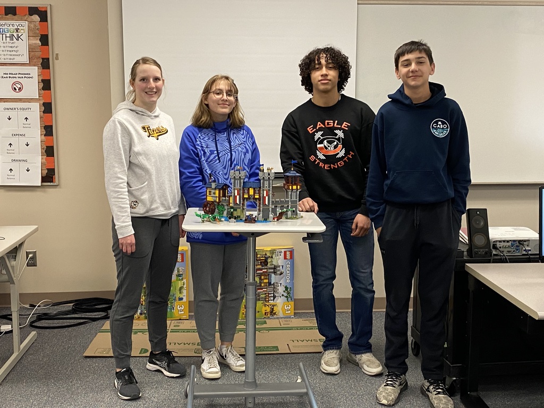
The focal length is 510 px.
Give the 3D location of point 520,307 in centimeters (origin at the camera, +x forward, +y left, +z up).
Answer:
(178, -87, -36)

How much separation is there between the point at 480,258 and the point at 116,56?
2.53 meters

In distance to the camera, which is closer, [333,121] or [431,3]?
[333,121]

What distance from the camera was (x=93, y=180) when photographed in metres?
3.67

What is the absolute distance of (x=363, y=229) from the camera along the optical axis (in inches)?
100

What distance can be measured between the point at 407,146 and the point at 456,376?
1.11 metres

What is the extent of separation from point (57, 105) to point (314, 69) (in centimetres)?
203

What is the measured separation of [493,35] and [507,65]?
23cm

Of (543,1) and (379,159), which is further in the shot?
(543,1)

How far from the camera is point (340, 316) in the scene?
3.54 meters

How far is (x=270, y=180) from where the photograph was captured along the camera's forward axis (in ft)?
6.68

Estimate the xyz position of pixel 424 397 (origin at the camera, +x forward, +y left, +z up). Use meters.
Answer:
(2.37, -0.71, -0.90)

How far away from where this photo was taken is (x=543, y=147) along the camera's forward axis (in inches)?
143

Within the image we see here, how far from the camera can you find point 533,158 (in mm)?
3631

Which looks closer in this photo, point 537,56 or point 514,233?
point 514,233

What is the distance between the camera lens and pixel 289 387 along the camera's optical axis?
2.25 meters

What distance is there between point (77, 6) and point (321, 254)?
96.6 inches

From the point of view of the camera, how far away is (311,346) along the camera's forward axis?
295 cm

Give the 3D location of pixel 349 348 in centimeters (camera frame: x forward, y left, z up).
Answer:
(276, -42, -78)

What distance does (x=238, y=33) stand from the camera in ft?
11.0

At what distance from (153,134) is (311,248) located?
0.98m
